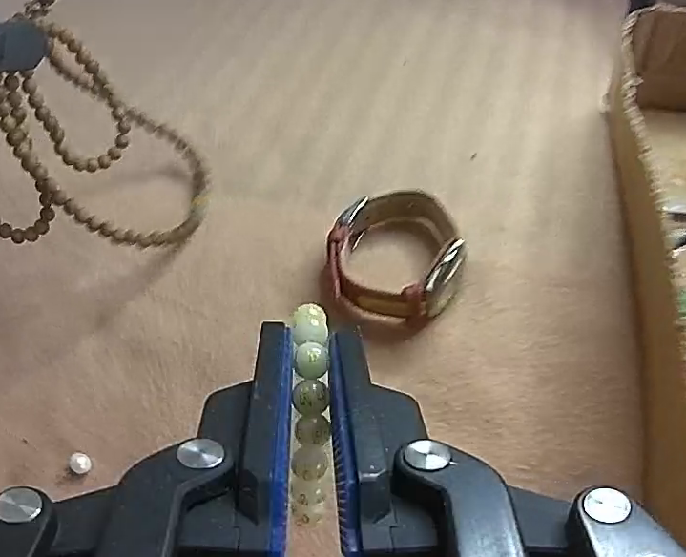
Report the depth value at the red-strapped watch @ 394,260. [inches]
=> 10
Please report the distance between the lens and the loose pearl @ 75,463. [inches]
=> 9
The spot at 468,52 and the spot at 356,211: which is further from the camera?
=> spot at 468,52
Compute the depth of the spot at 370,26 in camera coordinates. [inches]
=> 14
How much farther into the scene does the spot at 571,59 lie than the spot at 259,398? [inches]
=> 9
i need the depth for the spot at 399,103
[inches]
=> 12
